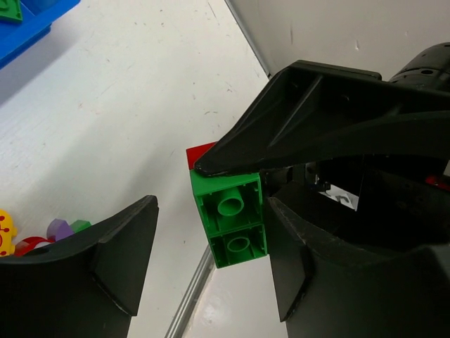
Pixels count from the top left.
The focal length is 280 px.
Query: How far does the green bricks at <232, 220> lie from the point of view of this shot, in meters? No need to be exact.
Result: 0.15
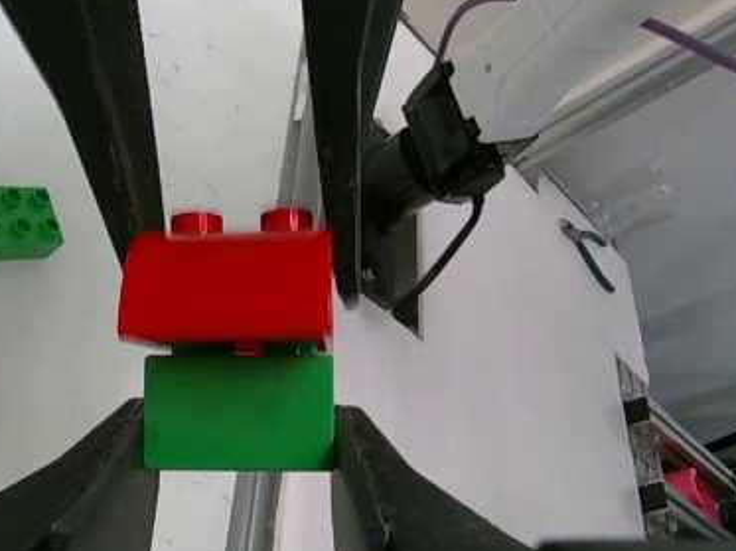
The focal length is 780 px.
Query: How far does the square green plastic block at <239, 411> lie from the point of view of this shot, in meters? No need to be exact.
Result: 0.13
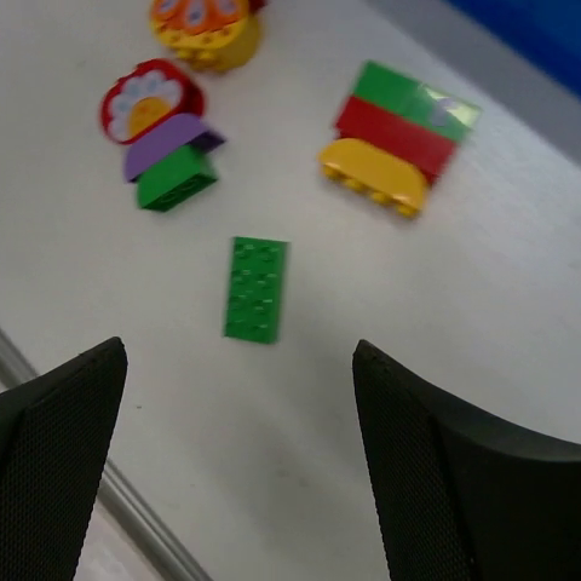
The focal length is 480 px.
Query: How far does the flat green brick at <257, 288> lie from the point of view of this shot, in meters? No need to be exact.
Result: 0.29
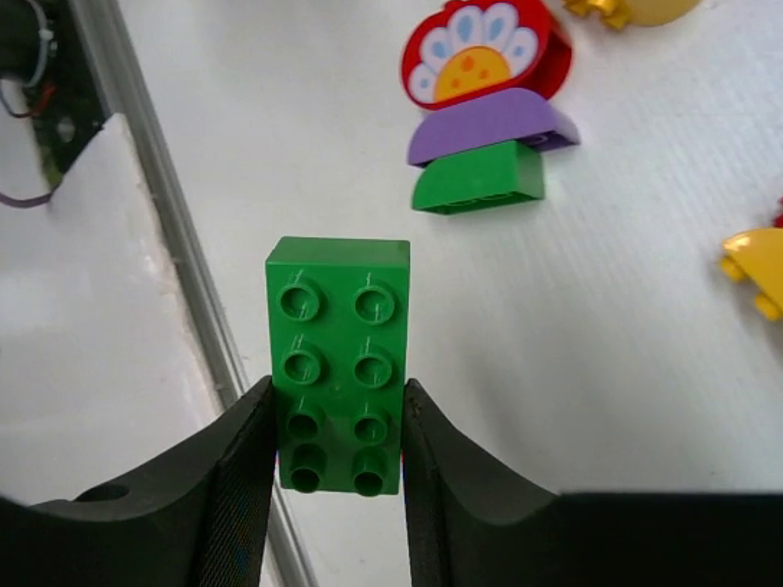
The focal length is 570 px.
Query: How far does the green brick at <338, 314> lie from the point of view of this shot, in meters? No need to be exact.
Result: 0.12
